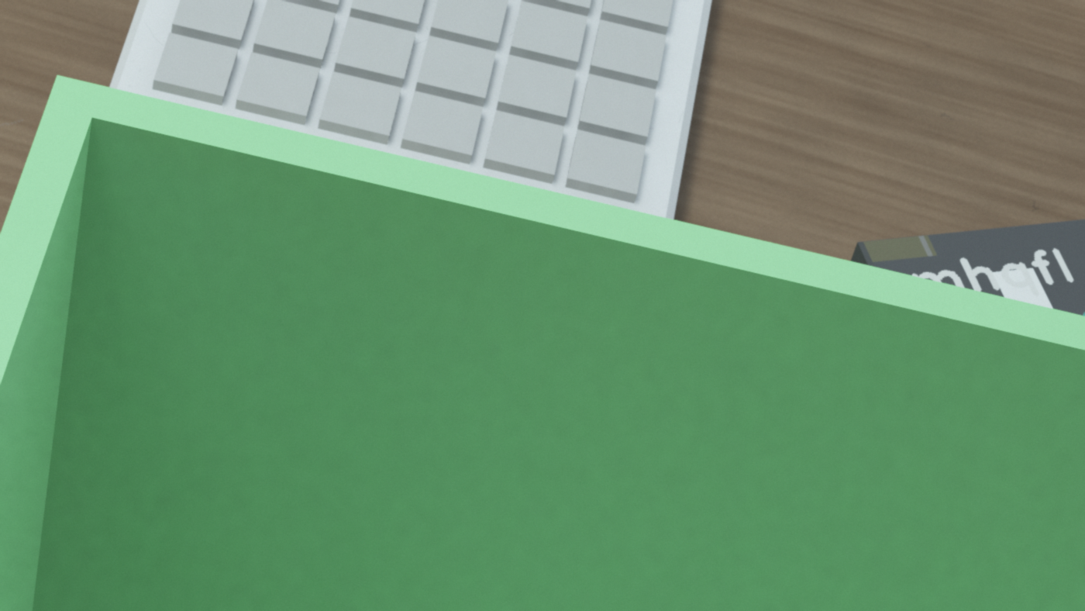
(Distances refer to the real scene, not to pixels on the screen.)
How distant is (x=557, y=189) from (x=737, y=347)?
28.8 centimetres

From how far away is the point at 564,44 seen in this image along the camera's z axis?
2.665 ft

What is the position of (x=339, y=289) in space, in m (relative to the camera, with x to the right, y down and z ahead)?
(-0.029, -0.002, 0.503)

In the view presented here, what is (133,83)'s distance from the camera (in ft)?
2.568

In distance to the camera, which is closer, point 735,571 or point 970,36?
point 735,571

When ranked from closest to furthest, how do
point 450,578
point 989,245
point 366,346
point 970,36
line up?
point 366,346, point 450,578, point 989,245, point 970,36

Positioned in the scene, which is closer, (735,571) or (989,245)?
(735,571)

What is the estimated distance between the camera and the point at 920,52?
859 mm

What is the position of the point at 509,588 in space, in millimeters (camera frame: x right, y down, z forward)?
(-5, 44, 546)

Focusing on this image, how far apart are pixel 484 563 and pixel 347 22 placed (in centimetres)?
28.4

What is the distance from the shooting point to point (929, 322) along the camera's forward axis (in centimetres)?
49.0

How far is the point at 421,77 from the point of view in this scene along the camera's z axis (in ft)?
2.613

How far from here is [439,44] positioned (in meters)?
0.805

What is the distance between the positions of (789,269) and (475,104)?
314 millimetres

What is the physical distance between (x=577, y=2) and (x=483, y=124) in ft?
0.154

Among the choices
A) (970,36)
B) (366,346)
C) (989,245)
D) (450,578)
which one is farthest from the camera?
(970,36)

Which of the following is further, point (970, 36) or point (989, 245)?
point (970, 36)

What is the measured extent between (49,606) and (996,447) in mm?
160

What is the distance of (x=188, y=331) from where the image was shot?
1.687 feet

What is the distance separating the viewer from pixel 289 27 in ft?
2.623

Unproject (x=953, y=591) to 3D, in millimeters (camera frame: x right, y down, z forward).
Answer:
(62, 43, 531)

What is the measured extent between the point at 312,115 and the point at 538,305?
0.294 meters

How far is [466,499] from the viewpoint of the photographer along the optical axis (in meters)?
0.532
